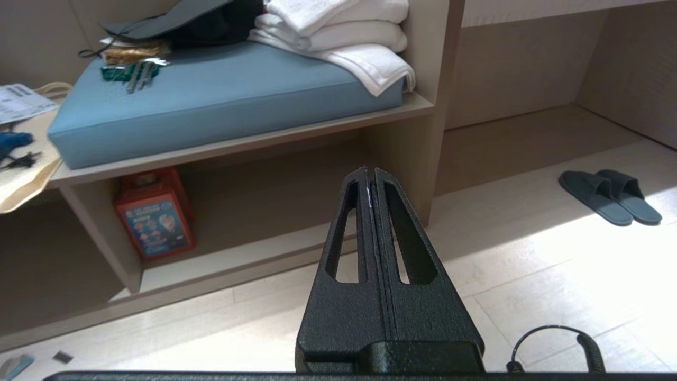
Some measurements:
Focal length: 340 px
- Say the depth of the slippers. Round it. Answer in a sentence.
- The slippers is at a depth of 1.15 m.
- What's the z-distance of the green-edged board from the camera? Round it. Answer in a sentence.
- I don't see any green-edged board in this image.
